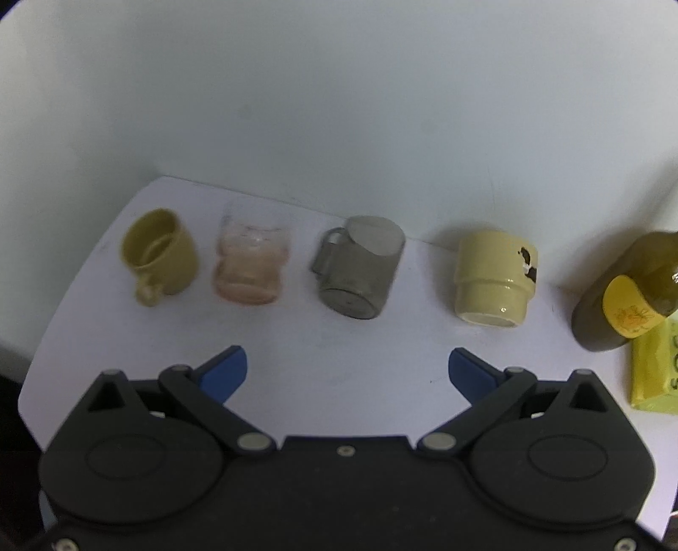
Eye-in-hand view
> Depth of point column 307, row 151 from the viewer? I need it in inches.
The depth is 12.4 inches.
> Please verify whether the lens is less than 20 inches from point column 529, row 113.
Yes.
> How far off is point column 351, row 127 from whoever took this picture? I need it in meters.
It's 0.271 meters away.
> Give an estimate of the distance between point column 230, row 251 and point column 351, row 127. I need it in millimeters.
Somewhere around 168 millimeters.
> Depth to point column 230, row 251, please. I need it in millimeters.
Roughly 296 millimeters.
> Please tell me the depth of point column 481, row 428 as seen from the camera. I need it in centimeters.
About 6.1 centimeters.
